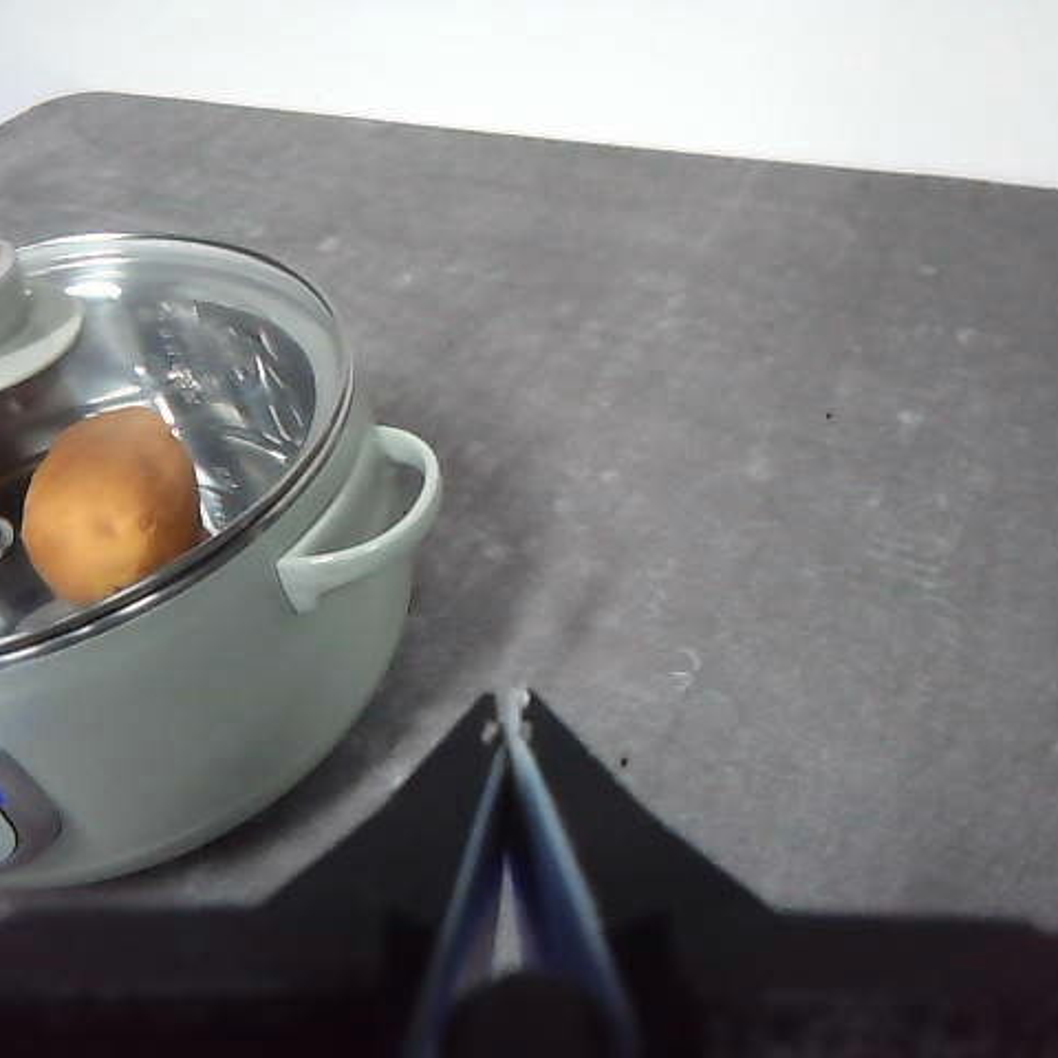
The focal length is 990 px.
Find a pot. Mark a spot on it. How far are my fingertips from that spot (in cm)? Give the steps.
Where the fingertips would meet: at (508, 717), depth ≈ 13.4 cm
Pot: at (9, 732), depth ≈ 28.9 cm
Forward = object depth - fingertip depth = 28.9 - 13.4 = 15.5 cm
Right of the fingertips ≈ -14.4 cm
Down from the fingertips ≈ 3.4 cm
Straight-line distance = sqrt(forward^2 + right^2 + down^2) = sqrt(15.5^2 + (-14.4)^2 + 3.4^2) = 21.4 cm
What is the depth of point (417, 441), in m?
0.345
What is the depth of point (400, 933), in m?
0.062
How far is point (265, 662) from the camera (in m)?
0.324
